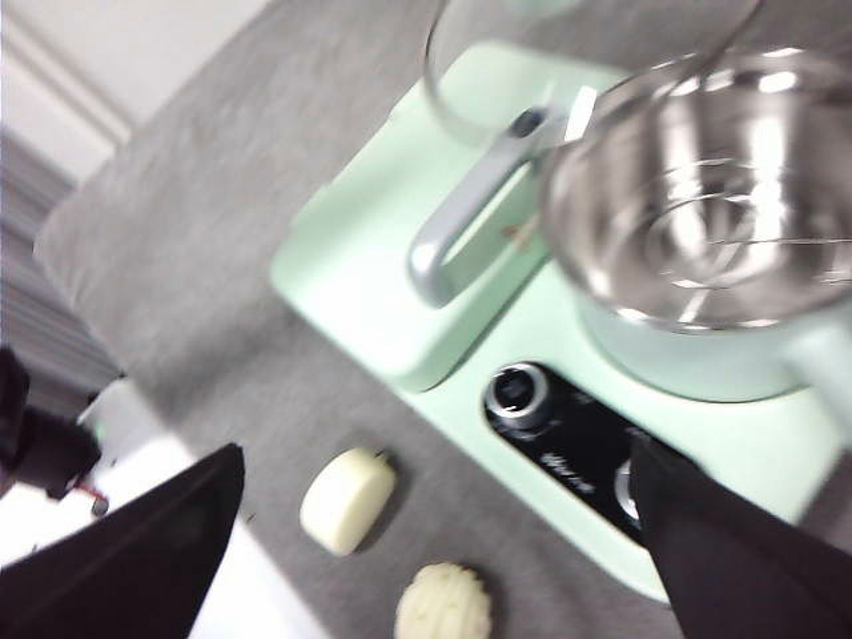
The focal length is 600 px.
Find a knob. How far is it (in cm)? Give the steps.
Position in the image: (519, 402)
Edge pixels: (513, 429), (524, 362)
Span in pixels = √((524 - 513)² + (429 - 362)²) = 68 px
Real span ≈ 3.7 cm
Distance = focal length × real span / span in pixels = 600 × 3.7 / 68 = 32.6 cm
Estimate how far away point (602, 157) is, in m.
0.298
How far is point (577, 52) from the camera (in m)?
0.542
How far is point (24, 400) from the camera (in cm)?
47.1
